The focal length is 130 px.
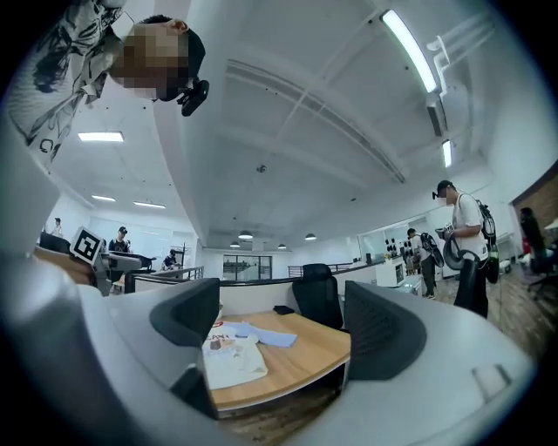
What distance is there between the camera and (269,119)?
2.101 meters

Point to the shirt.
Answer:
(231, 353)

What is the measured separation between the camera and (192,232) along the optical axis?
461.8 cm

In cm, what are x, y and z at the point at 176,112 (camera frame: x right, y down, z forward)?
(-77.2, -79.2, 67.6)

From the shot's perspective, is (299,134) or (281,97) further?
(299,134)

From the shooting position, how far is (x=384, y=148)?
94.78 inches

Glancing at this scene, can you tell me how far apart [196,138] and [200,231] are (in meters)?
3.199

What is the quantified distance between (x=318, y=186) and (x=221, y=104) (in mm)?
3371

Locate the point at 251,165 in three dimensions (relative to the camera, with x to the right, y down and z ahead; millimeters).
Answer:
(-694, -1301, 3129)

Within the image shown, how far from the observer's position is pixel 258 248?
5.626m

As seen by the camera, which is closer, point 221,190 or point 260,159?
point 260,159

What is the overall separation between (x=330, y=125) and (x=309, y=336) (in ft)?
9.980

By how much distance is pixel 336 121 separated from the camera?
1.961 meters

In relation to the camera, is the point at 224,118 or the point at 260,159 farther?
the point at 260,159

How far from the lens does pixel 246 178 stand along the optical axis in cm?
349.6

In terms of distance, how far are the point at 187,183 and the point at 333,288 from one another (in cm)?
219.7

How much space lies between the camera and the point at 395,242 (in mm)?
4153

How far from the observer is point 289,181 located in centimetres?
375.4
